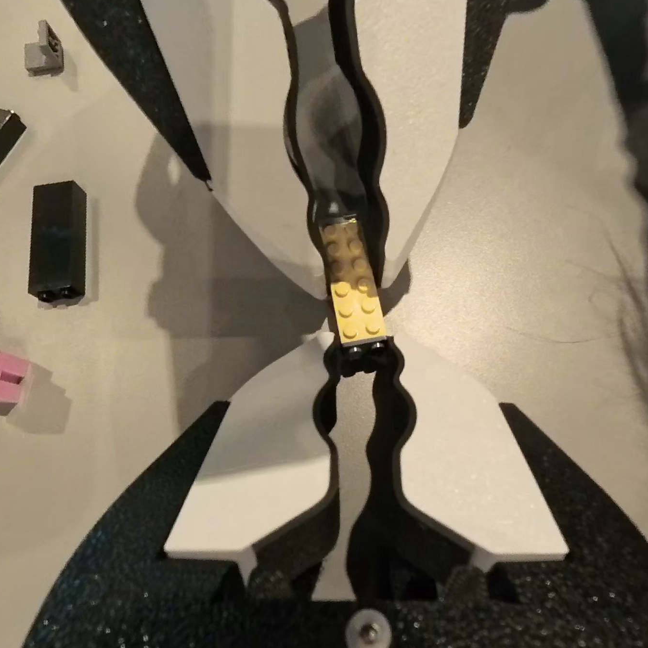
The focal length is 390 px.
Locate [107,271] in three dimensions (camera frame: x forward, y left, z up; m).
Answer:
(0.169, 0.085, 0.020)

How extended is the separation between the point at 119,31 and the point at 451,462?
4.29 inches

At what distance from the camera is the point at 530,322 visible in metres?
0.144

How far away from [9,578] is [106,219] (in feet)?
0.443

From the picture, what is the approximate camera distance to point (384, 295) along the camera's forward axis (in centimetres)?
15.4

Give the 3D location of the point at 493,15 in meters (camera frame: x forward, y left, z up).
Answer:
(0.093, -0.040, 0.070)

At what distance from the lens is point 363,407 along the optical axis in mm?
138

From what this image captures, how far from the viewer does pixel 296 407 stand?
0.093 m

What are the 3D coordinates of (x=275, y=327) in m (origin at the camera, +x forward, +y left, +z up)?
(0.153, 0.017, -0.002)

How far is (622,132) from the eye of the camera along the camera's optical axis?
0.564 ft

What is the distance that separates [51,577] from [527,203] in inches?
8.79

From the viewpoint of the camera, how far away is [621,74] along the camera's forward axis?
184 mm

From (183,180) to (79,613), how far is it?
0.166 metres

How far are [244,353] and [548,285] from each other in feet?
0.402

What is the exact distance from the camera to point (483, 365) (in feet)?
0.457

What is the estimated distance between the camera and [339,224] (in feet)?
0.498

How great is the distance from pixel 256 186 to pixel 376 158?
33 millimetres

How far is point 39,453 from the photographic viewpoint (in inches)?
5.66
